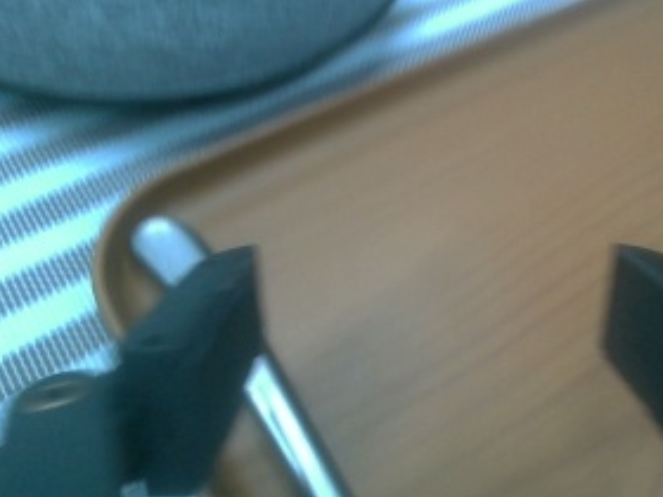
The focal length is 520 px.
The depth offset of the spot at column 507, row 107 relative to the spot at column 396, row 330 is 2 inches.
The actual distance between the spot at column 245, row 237 and the spot at column 396, row 330 is close to 2 inches.
The distance from the camera to the spot at column 138, row 401 is 3 inches.
The camera is separated from the spot at column 339, row 159 by 7 inches.
The utensil at pixel column 290, row 429 lies at roughly 5 inches from the camera.
